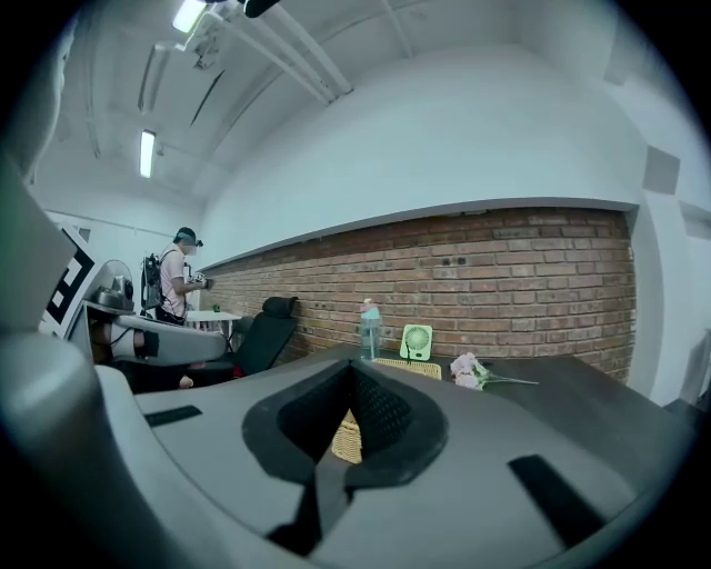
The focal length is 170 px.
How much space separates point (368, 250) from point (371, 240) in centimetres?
6.1

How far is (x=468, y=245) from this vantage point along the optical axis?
69.6cm

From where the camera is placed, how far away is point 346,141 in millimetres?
951

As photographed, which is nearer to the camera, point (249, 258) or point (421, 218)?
point (421, 218)

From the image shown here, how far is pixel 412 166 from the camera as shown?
717 millimetres

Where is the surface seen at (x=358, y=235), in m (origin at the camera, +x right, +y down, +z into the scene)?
(0.020, -0.275, 1.002)

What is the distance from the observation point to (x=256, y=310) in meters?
1.523

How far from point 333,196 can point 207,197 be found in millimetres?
3998

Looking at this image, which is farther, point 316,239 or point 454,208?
point 316,239

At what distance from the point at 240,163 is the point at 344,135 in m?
2.200

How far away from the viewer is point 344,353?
2.563 feet

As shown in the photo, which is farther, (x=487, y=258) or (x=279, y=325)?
(x=279, y=325)

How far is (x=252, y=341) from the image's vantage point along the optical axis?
3.403 ft

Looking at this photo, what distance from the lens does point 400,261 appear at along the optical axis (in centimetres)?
85.8

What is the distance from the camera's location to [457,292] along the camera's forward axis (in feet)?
2.321

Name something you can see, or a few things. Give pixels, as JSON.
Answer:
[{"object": "box", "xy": [346, 440]}]

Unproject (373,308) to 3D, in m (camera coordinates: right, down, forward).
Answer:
(0.077, 0.116, 0.683)

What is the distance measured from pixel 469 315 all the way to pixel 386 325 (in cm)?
41.4
